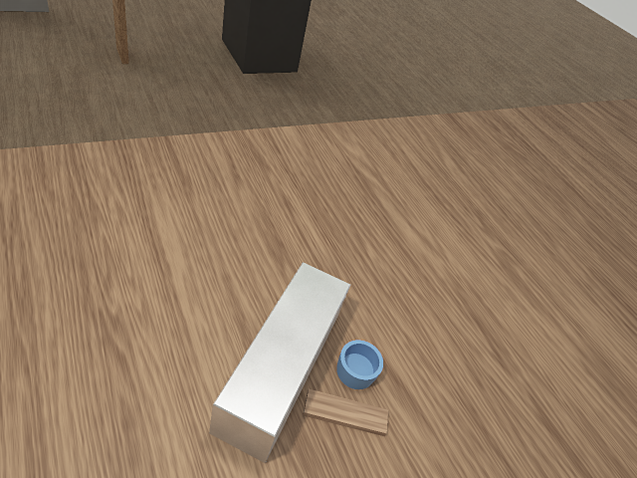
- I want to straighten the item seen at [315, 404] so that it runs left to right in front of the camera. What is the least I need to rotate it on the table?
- 10 deg
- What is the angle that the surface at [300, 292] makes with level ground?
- 0 deg
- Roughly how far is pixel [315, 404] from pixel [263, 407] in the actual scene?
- 2.4 inches
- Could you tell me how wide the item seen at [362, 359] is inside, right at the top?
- 1.1 inches
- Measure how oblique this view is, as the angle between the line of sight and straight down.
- 45 deg
